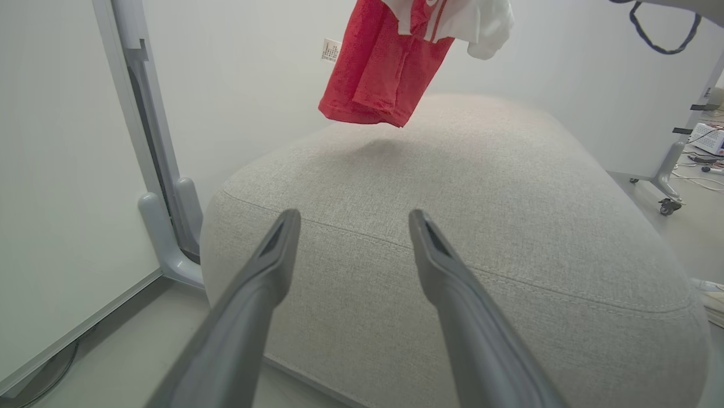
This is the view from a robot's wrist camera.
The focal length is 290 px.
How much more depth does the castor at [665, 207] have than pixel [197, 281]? about 466 mm
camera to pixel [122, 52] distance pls about 445 mm
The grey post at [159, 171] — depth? about 562 mm
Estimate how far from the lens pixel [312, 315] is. about 316 mm
